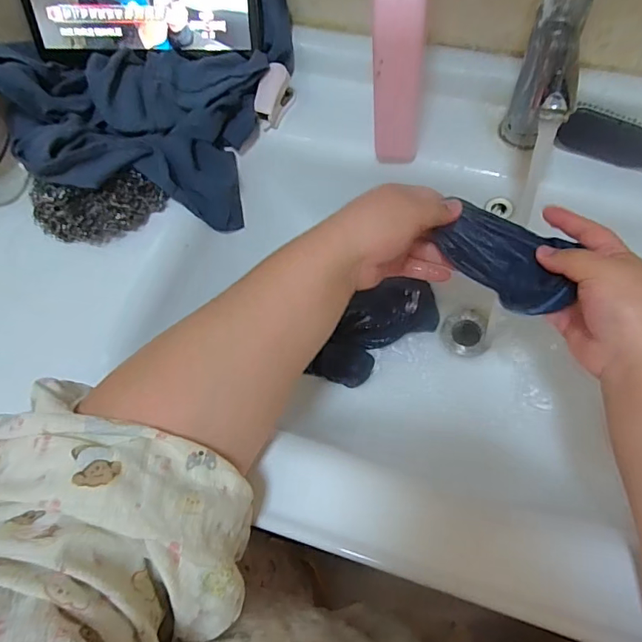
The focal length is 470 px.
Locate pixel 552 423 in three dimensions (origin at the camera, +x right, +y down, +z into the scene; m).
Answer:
(0.238, 0.106, 0.459)

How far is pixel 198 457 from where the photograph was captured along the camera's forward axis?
27.2 centimetres

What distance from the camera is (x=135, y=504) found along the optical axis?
0.240 meters

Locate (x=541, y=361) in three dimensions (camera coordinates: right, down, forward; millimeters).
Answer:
(241, 46, 493)

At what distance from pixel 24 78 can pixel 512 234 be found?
44.0 cm

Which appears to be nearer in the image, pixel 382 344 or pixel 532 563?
pixel 532 563

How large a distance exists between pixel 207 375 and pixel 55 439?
0.279 ft

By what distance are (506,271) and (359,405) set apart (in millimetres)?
200

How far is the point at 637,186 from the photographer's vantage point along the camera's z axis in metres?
0.437

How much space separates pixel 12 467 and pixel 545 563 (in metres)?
0.346

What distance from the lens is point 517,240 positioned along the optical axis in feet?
1.223

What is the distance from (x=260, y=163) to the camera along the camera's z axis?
1.727 ft

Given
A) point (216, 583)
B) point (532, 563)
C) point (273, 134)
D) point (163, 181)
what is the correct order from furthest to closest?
point (273, 134)
point (163, 181)
point (532, 563)
point (216, 583)

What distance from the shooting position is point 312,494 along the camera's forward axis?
35.3 cm

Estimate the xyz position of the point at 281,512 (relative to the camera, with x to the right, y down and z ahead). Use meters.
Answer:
(-0.026, 0.136, 0.330)

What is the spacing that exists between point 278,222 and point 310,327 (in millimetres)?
243

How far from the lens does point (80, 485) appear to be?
0.237 metres

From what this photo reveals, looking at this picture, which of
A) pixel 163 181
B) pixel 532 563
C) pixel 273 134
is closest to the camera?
pixel 532 563

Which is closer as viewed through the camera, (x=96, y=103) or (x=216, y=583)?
(x=216, y=583)

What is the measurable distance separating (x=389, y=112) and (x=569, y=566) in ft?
1.284

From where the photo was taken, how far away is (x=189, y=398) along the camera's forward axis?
291 millimetres

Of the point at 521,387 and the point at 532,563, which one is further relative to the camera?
the point at 521,387

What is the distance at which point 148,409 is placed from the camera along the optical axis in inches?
11.24
